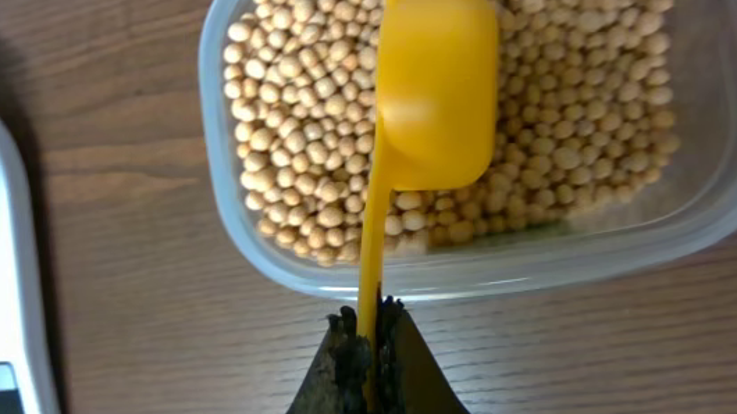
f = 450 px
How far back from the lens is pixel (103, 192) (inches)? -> In this image, the depth of pixel (103, 192) is roughly 9.5 inches.
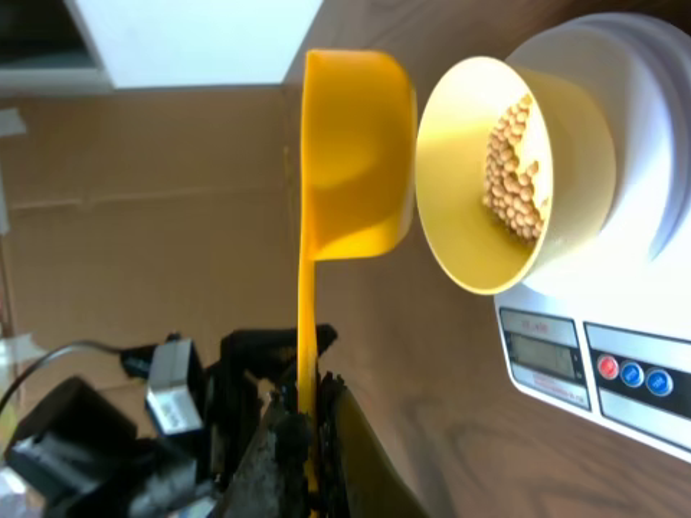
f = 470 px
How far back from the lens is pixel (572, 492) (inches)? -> In this image, the depth of pixel (572, 492) is roughly 12.9 inches.
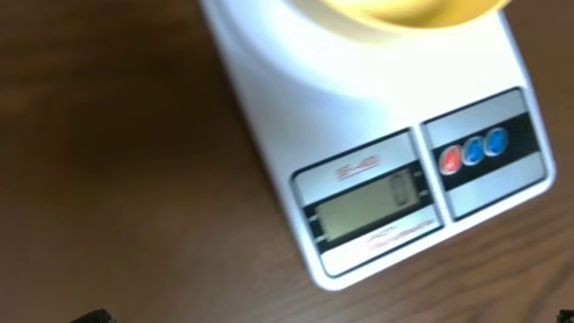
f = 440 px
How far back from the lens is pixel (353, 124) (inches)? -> In this image, the depth of pixel (353, 124) is roughly 8.4 inches.
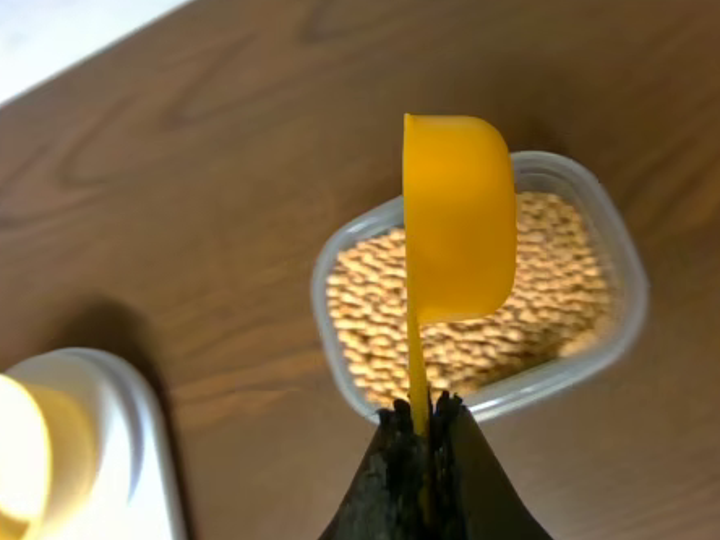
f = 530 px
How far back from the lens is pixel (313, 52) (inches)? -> In this image, the depth of pixel (313, 52) is roughly 16.4 inches.
